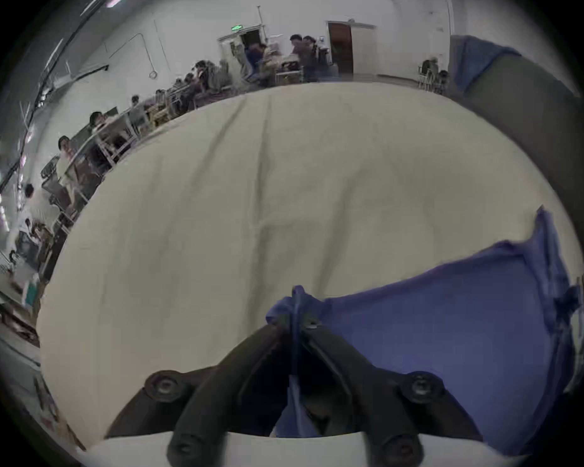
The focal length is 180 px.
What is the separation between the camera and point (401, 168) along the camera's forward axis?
22.6cm

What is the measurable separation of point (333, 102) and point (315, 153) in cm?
34.3

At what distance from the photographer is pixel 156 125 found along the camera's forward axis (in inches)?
132.05

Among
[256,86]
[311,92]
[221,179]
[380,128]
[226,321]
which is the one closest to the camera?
[226,321]

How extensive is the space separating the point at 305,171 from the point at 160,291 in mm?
242

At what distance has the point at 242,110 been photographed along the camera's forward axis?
1.654ft

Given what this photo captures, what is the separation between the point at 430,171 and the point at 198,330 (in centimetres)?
36.8

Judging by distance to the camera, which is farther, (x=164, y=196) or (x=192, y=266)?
(x=164, y=196)

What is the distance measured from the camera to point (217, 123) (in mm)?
465

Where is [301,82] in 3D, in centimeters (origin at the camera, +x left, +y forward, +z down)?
(-17.6, 265.3, -291.0)

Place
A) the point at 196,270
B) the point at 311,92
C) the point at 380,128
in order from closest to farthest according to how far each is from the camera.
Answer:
the point at 196,270
the point at 380,128
the point at 311,92

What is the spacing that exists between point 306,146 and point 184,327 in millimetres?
310

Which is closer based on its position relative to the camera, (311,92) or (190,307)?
(190,307)

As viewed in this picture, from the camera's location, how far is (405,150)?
254 mm

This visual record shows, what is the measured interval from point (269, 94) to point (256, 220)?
0.752 meters

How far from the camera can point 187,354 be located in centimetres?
12.2

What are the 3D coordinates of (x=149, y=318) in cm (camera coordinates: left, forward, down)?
(15.9, 14.4, 9.4)

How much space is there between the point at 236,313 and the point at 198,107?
4999 millimetres

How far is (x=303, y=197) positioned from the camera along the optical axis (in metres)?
0.212

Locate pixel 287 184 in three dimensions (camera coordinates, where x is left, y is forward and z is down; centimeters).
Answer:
(0.6, 22.9, -6.4)

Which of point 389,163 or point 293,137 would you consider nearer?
point 389,163

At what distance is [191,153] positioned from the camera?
13.97 inches

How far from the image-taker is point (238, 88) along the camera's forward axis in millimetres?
3681
